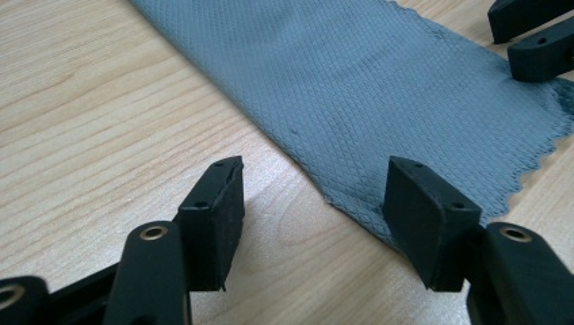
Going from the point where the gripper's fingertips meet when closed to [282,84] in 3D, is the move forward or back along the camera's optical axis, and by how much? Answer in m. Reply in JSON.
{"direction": "forward", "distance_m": 0.026}

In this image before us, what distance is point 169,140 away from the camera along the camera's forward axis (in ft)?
0.411

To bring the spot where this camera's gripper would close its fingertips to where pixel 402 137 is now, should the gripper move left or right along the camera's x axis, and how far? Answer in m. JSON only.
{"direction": "right", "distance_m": 0.040}

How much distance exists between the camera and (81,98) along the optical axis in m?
0.137

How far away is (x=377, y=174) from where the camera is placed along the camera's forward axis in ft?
0.336

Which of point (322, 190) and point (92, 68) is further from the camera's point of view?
point (92, 68)

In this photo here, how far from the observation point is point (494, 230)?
0.206ft

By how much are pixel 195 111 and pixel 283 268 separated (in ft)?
0.260

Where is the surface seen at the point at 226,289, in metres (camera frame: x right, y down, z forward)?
(-0.020, 0.041, 0.095)

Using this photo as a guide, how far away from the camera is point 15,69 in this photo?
0.147 metres

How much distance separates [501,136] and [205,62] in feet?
0.460

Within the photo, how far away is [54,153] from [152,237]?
3.57 inches

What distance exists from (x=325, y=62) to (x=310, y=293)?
0.107m

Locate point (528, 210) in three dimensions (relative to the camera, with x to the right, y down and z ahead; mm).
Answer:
(91, 18, 110)

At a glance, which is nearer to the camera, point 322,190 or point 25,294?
point 25,294

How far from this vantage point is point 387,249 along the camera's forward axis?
0.102 meters

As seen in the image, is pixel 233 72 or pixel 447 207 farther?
pixel 233 72

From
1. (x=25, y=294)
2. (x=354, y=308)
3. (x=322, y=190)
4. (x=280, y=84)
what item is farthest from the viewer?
(x=280, y=84)

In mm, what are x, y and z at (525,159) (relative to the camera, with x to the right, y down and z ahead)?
(98, -2, 120)

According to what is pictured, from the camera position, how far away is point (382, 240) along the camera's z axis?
0.103 metres

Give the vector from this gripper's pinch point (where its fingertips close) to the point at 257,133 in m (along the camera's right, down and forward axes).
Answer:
(-0.022, -0.020, 0.014)

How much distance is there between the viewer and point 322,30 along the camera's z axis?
0.161 metres

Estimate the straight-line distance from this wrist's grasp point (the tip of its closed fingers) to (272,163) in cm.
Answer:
1.8

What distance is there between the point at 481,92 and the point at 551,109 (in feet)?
0.098

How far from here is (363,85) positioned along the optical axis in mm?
140

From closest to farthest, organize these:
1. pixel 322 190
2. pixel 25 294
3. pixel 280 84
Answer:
pixel 25 294
pixel 322 190
pixel 280 84

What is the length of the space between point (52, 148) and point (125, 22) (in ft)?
0.285
